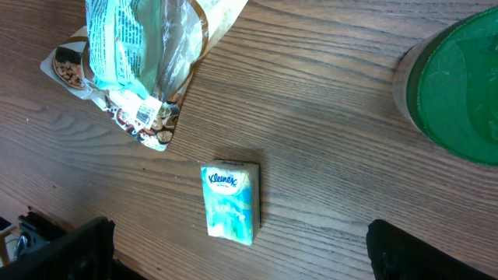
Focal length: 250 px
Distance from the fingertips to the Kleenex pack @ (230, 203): 143 millimetres.
